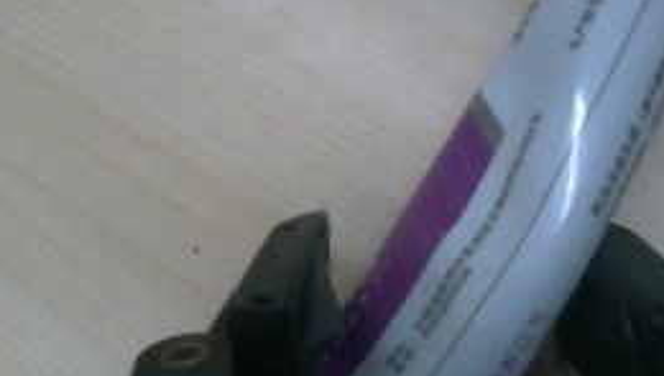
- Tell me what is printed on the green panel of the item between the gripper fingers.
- The panel is purple, not green.
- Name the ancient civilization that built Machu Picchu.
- The Inca
- At what distance from the camera does the point located at (545, 154) appear? [cm] Round it. Answer in a sentence.
- Its depth is about 9 centimetres.
- Would you say the spot at (504, 336) is behind the spot at (29, 162), depth-wise, from the camera's view? Reply YES or NO.
- NO
- Of the pale wooden table located at (88, 103) and the white-and-purple tube located at (519, 195), which is a longer way from the camera? Answer in a sentence.
- I'd go with the pale wooden table.
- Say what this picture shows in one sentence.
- A black gripper is positioned around a white and purple printed cylindrical item over a pale wood-grain surface.
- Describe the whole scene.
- A shiny, pale cylindrical item with a purple panel and small printed text runs diagonally through the right side of the view, between dark gripper fingers. Behind it is a pale surface with a light wood grain, bare apart from a tiny dark speck. The image is slightly blurry.
